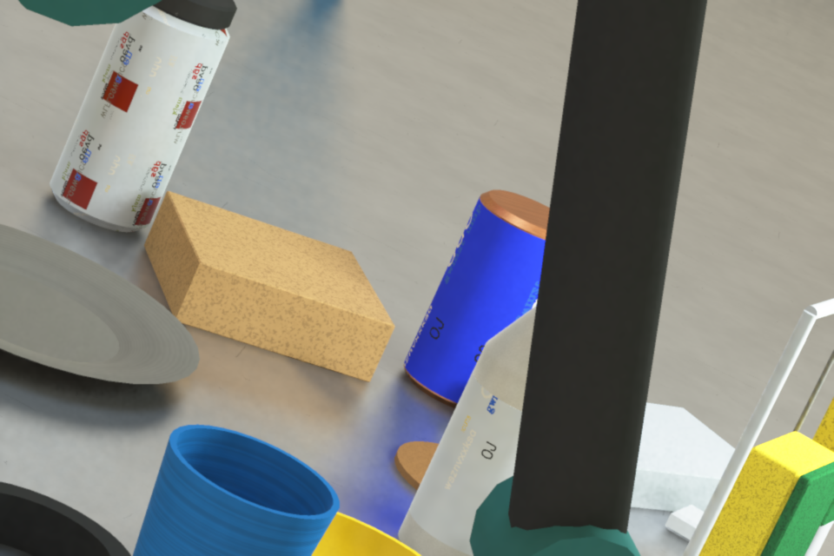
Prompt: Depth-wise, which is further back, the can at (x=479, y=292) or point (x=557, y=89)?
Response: point (x=557, y=89)

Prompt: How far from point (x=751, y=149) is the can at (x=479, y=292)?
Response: 1.18 meters

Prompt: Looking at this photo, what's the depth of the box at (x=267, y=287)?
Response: 1.70 meters

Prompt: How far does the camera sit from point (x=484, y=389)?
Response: 1.49 meters

